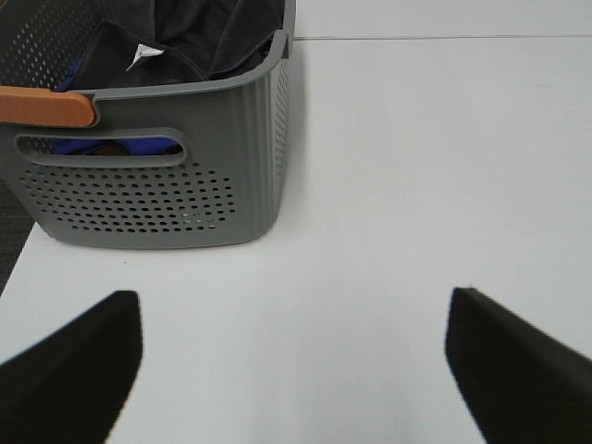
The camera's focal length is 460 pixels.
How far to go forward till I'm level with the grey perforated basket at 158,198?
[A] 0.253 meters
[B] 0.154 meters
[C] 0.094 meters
[A]
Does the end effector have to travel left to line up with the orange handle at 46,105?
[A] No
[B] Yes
[B]
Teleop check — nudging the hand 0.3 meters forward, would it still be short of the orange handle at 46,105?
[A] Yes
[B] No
[B]
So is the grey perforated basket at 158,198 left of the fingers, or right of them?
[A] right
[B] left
[B]
